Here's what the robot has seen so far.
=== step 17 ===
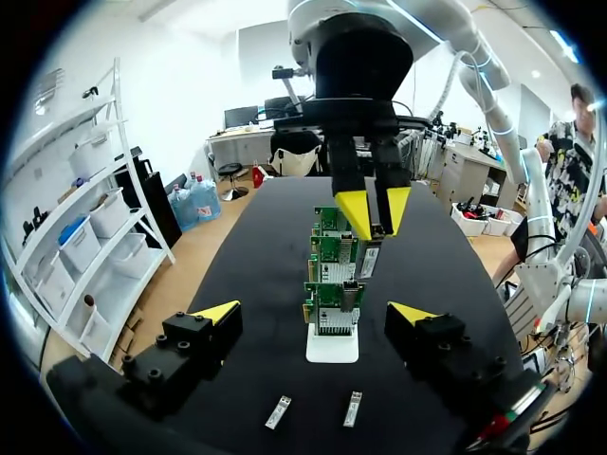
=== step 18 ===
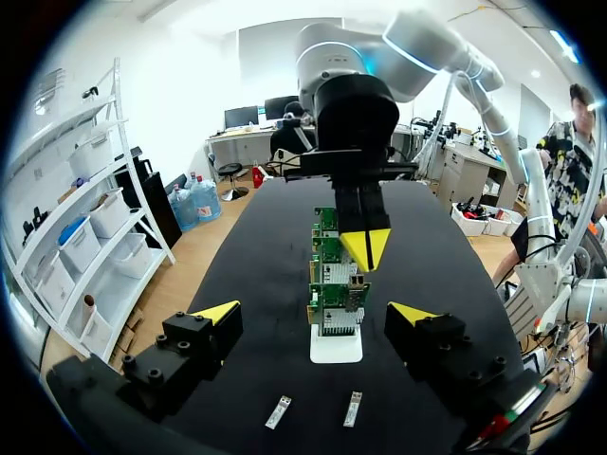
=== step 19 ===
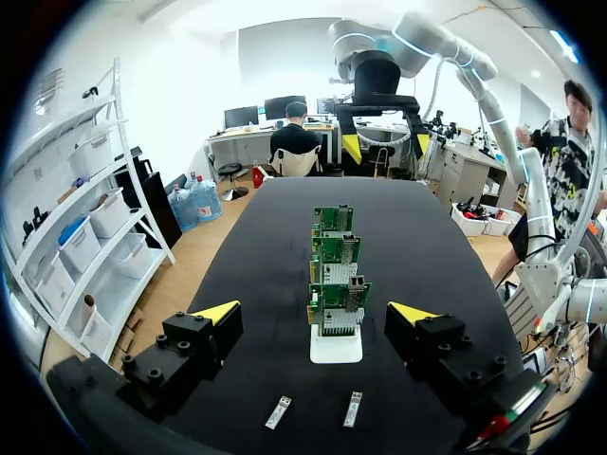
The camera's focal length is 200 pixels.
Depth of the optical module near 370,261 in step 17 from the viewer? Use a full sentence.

From where the picture was taken, the optical module near 370,261 in step 17 is about 15.9 centimetres away.

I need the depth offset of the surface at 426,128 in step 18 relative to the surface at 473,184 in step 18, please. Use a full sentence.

The camera's distance to the surface at 426,128 in step 18 is greater than its distance to the surface at 473,184 in step 18 by 54.3 centimetres.

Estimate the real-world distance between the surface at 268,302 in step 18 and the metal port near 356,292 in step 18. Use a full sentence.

The real-world distance between the surface at 268,302 in step 18 and the metal port near 356,292 in step 18 is approximately 21.4 centimetres.

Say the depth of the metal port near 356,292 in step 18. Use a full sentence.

Seen from the camera, the metal port near 356,292 in step 18 lies at a depth of 18.9 centimetres.

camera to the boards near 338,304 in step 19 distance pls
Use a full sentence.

From the lens, the boards near 338,304 in step 19 is about 21.6 centimetres away.

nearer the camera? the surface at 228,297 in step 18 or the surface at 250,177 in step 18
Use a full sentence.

In the depth comparison of the surface at 228,297 in step 18 and the surface at 250,177 in step 18, the closer one is the surface at 228,297 in step 18.

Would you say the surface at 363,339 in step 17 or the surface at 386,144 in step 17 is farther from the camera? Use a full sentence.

Between the surface at 363,339 in step 17 and the surface at 386,144 in step 17, the object deeper in the scene is the surface at 363,339 in step 17.

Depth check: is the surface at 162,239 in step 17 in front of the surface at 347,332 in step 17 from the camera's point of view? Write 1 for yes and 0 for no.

0

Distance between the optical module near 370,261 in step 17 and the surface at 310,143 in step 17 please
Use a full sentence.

The optical module near 370,261 in step 17 and the surface at 310,143 in step 17 sit about 169.9 centimetres from each other.

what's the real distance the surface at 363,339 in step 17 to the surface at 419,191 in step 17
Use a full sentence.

Going straight from the surface at 363,339 in step 17 to the surface at 419,191 in step 17 covers 62.3 centimetres.

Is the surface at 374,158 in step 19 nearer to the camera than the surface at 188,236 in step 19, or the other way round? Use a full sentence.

Of the surface at 374,158 in step 19 and the surface at 188,236 in step 19, the one nearer the lens is the surface at 188,236 in step 19.

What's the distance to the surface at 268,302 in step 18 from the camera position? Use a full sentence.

The depth of the surface at 268,302 in step 18 is 34.7 centimetres.

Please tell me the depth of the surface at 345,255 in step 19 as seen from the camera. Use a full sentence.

Seen from the camera, the surface at 345,255 in step 19 lies at a depth of 26.5 centimetres.

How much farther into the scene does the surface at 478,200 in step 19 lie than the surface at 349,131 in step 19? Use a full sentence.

Relative to the camera, the surface at 478,200 in step 19 is deeper than the surface at 349,131 in step 19 by 134.9 centimetres.

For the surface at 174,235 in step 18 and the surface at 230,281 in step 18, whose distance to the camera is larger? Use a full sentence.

Of the surface at 174,235 in step 18 and the surface at 230,281 in step 18, the one with the larger depth is the surface at 174,235 in step 18.

